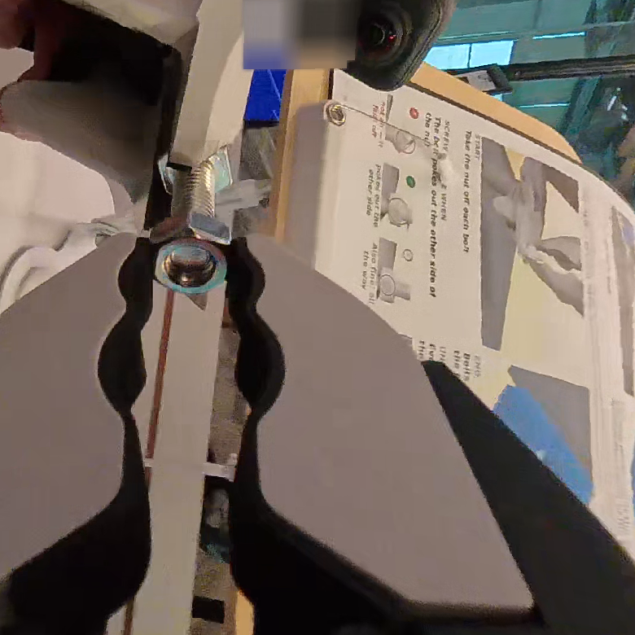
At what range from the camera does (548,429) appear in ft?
1.267

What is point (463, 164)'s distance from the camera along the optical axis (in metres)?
0.391

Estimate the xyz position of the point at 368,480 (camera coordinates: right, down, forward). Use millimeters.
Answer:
(5, 19, 80)

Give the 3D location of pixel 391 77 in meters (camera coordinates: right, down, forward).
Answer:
(0.025, -0.095, 0.262)

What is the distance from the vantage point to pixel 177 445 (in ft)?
2.045

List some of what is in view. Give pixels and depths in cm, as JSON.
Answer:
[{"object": "instruction sheet", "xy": [531, 314], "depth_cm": 39.8}]

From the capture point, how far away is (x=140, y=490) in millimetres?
74

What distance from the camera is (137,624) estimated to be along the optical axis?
543mm

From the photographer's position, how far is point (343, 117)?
315mm

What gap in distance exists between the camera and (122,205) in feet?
1.560

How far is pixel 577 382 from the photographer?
0.409m
